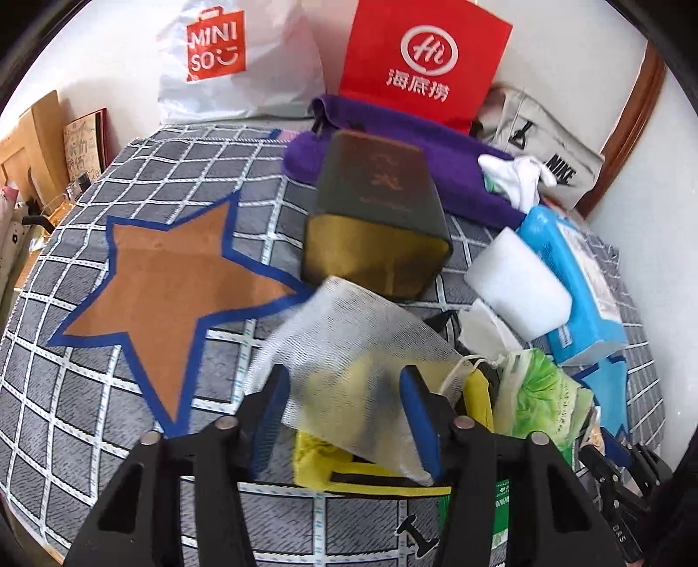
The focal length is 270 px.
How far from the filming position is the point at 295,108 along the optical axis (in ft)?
0.970

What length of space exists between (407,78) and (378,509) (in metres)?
0.477

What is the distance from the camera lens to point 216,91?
233mm

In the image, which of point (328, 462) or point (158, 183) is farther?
point (158, 183)

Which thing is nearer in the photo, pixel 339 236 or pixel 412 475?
pixel 412 475

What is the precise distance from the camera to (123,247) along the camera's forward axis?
5.95 inches

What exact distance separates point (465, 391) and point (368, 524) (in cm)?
8.7

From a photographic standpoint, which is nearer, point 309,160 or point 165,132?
point 309,160

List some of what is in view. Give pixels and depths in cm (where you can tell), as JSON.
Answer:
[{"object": "dark box", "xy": [380, 210], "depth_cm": 12.9}, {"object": "purple towel", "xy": [436, 144], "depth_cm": 35.0}, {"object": "white mesh bag", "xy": [358, 349]}, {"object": "yellow pouch", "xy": [323, 462], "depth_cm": 9.7}]

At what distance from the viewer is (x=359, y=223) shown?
0.415ft

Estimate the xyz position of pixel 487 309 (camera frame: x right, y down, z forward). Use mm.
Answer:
(95, 4, 162)

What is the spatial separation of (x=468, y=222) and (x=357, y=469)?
0.252 meters

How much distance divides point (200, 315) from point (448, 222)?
230mm

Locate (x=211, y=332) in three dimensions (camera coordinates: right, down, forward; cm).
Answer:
(-7.5, 1.7, 13.8)

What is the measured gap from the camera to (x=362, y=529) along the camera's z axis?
98 millimetres

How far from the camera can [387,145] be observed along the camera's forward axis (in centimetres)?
17.9

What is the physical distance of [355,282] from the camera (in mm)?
166

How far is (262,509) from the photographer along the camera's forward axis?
0.096 m
